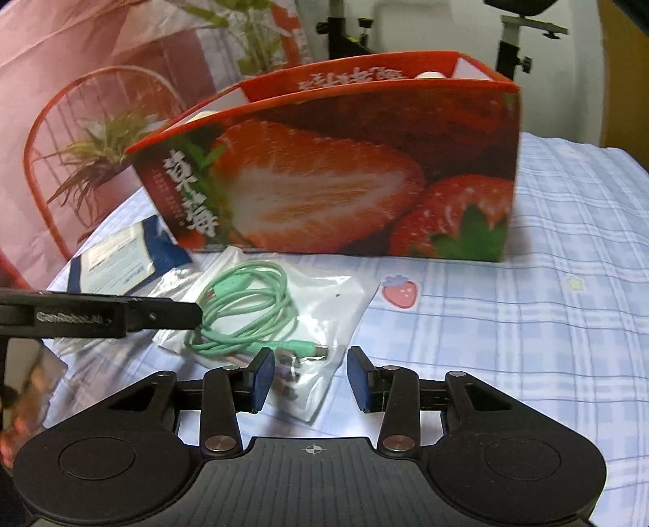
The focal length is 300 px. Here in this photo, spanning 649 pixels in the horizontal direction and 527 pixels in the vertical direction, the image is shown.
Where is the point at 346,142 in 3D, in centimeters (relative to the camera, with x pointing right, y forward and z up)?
(2.1, 16.5, 8.4)

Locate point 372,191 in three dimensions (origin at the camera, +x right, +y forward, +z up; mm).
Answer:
(40, 186, 59)

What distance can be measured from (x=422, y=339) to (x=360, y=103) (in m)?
0.14

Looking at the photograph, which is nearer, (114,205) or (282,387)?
(282,387)

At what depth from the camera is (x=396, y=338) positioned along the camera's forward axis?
6.88 inches

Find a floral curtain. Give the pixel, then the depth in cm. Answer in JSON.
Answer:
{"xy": [100, 102], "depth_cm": 44.1}

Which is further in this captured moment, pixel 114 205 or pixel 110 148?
pixel 114 205

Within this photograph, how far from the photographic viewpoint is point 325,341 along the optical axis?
18.4 centimetres

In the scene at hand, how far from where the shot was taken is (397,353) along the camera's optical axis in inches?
6.59

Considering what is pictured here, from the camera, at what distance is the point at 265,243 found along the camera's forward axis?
0.839 ft

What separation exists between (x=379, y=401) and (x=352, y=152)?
14.0 cm

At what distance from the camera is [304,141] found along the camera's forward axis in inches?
6.82

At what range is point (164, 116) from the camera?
57.4cm

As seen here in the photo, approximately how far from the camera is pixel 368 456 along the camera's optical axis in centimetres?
5.4

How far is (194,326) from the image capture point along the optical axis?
0.17m

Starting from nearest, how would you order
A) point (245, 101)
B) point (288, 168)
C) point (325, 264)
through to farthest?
point (288, 168), point (325, 264), point (245, 101)

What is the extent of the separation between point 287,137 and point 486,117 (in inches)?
4.69

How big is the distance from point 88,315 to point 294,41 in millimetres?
1004
